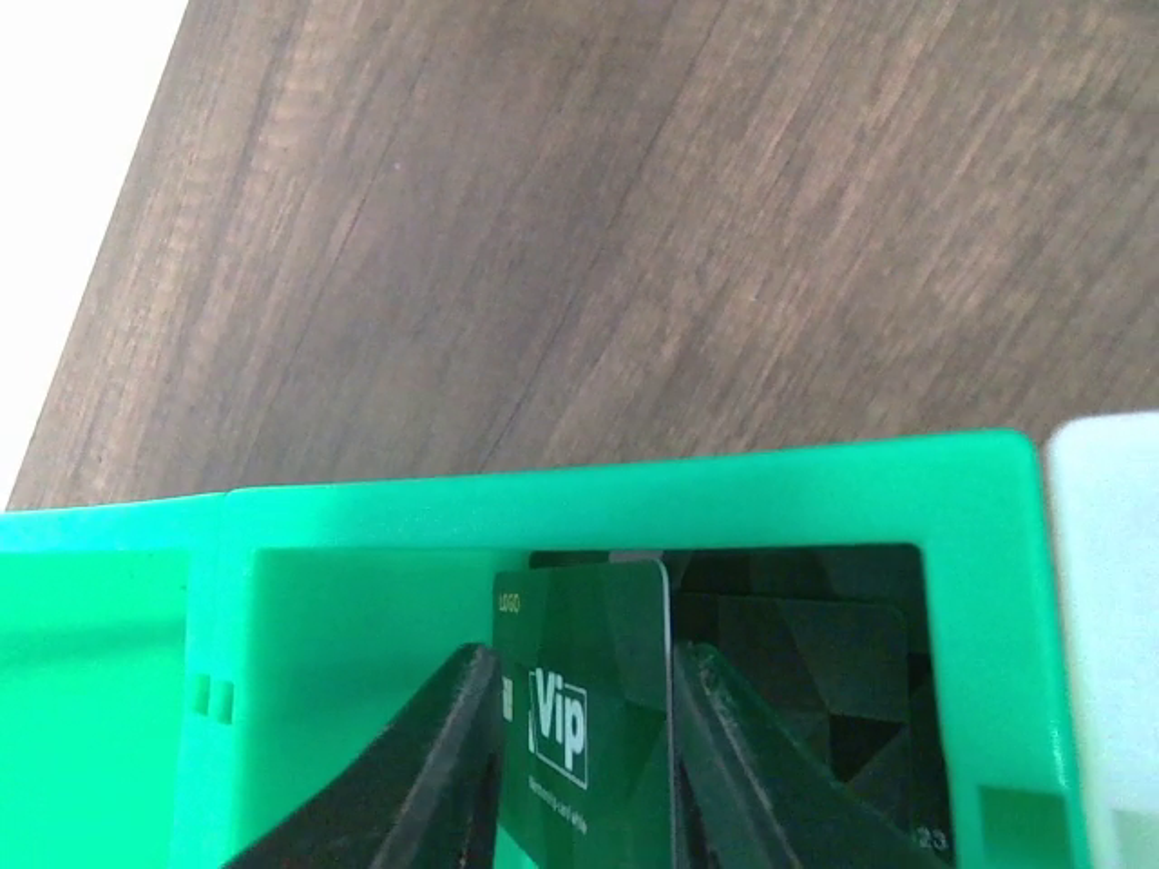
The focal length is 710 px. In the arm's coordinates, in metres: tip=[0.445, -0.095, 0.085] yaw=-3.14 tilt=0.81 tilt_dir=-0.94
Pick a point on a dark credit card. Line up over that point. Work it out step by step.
Dark credit card: pixel (582, 632)
Going straight down, the gripper lands at: (627, 679)
Offset right in the picture ≈ -0.014 m
Offset up in the picture ≈ 0.006 m
Picture right, in the arm's axes = (cos(yaw), sin(yaw)) = (cos(-3.14), sin(-3.14)) = (-1.000, -0.002)
Picture up, in the arm's axes = (-sin(yaw), cos(yaw)) = (0.002, -1.000)
Move = offset right × picture right + offset up × picture up = -0.014 × (-1.000, -0.002) + 0.006 × (0.002, -1.000) = (0.014, -0.006) m
Target = tip + move = (0.445, -0.095) + (0.014, -0.006) = (0.459, -0.101) m
Distance to move = √(0.014² + (-0.006)²) = 0.015 m
Lined up before the move (within 0.02 m)? 0.015 < 0.02, so yes
